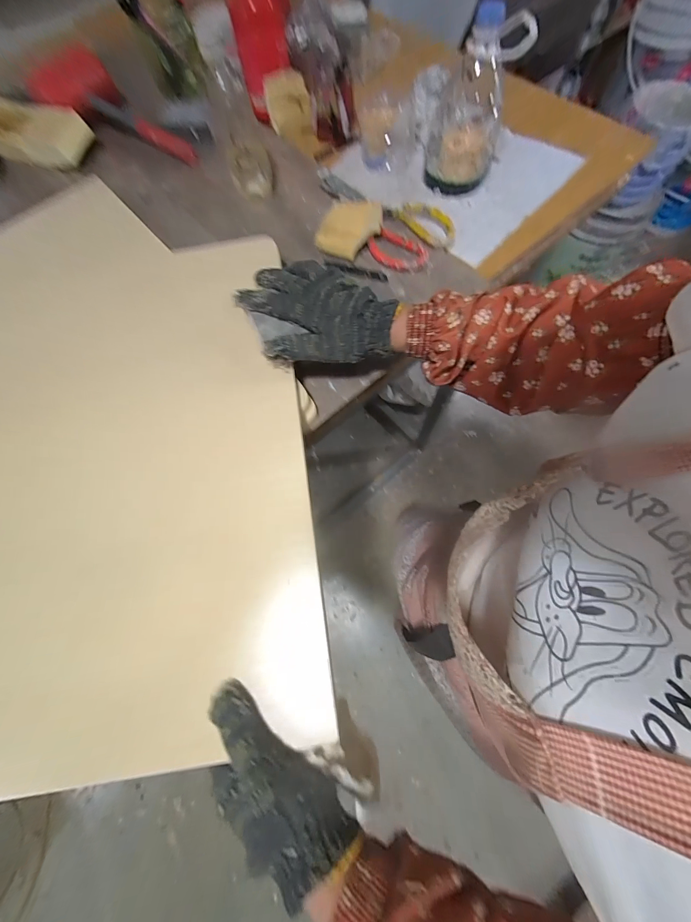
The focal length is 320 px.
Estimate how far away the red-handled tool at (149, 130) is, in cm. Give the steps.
Edge pixels: (89, 100), (196, 157)
Physical span across the view: about 20.7 cm
Span in the image = sqrt((196 - 89)^2 + (157 - 100)^2) = 121 px
Depth = focal length * physical span / span in the image = 320 * 20.7 / 121 = 54.7 cm
